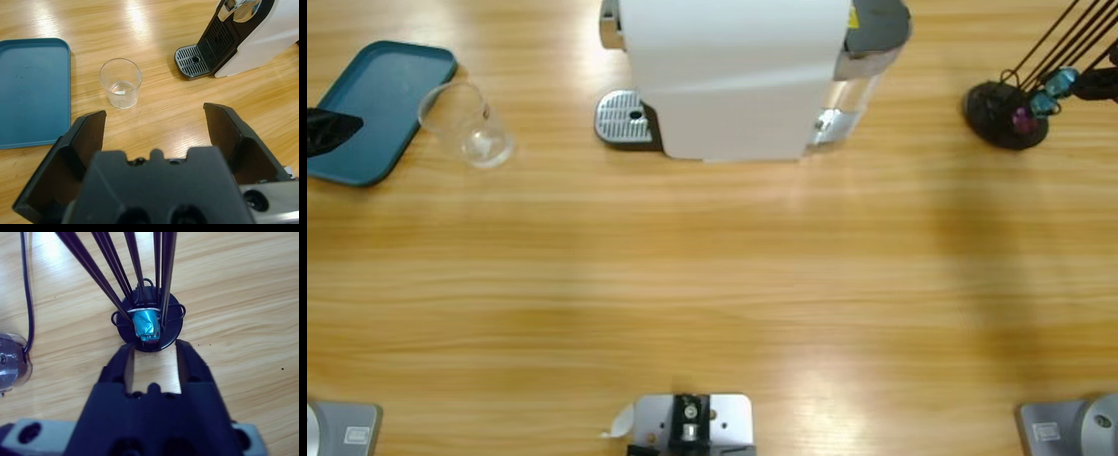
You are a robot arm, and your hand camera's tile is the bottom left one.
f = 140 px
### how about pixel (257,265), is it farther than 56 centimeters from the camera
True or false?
false

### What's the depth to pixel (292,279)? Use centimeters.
23.7 centimeters

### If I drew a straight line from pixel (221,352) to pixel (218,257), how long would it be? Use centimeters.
16.9 centimeters

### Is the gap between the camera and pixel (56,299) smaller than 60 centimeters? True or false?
true

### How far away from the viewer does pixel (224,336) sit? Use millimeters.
233 millimeters

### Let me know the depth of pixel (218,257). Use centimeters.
24.4 centimeters

